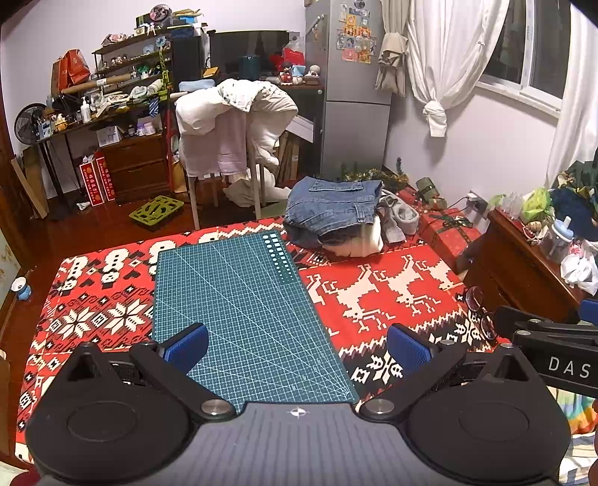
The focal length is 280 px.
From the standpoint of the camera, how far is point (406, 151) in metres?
1.698

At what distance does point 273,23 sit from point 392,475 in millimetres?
2310

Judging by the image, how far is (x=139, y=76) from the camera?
1.457m

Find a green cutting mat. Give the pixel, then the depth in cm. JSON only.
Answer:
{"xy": [239, 310], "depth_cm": 46.0}

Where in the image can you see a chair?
(254, 181)

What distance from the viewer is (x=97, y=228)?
1.588 m

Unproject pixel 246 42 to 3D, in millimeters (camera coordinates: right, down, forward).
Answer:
(-376, -1579, 1525)

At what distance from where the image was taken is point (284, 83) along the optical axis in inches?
59.81

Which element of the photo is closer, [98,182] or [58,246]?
[58,246]

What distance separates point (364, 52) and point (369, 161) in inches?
30.24

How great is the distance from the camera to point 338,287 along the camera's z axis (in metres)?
0.506

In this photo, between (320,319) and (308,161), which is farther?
(308,161)

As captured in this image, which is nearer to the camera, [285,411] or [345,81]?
[285,411]

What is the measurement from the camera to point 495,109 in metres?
1.004

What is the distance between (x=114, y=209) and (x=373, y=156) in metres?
1.954

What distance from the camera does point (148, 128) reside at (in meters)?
1.620

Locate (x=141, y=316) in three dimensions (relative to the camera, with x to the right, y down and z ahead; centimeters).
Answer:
(-28.9, 10.0, 44.7)

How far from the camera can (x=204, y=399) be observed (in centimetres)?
6.0

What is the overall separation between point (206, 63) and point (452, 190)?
67.97 inches
